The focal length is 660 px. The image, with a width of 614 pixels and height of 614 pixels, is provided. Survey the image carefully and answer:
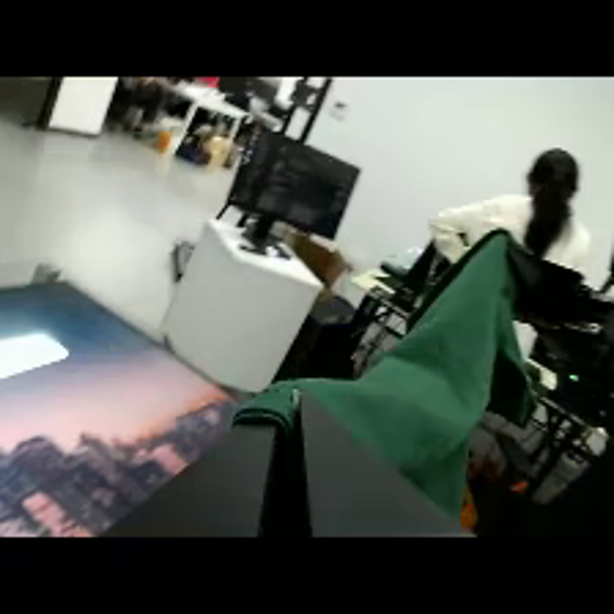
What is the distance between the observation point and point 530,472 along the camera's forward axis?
2.33 metres

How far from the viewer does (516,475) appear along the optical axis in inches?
91.80
